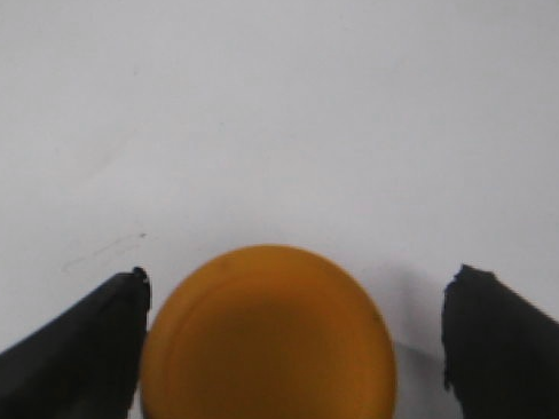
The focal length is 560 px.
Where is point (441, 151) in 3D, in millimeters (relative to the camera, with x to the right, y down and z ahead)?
(49, -18, 169)

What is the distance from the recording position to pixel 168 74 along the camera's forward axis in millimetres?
180

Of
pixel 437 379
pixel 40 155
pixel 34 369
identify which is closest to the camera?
pixel 34 369

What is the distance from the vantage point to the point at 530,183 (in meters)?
0.17

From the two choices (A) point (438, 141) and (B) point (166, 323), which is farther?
(A) point (438, 141)

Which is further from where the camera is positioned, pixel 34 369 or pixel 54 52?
pixel 54 52

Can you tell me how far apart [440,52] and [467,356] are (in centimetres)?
10.3

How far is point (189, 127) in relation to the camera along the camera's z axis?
175mm

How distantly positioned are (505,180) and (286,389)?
0.11m

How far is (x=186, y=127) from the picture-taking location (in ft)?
0.57

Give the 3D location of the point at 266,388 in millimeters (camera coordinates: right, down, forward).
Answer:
(-2, 26, 84)

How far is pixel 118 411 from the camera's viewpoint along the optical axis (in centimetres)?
10.5

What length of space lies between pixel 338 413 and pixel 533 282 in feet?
0.33

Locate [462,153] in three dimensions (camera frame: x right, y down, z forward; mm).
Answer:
(56, -17, 169)

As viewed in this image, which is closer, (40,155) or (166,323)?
(166,323)

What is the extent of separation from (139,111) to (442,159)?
95 millimetres

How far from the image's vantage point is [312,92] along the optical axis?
176mm

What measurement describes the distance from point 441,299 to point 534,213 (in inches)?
1.49

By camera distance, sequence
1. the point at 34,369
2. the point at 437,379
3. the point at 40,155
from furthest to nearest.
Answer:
the point at 40,155, the point at 437,379, the point at 34,369

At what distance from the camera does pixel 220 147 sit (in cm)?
17.3

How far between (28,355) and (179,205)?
90 millimetres

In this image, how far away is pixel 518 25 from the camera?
177mm

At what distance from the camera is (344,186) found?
16.8cm
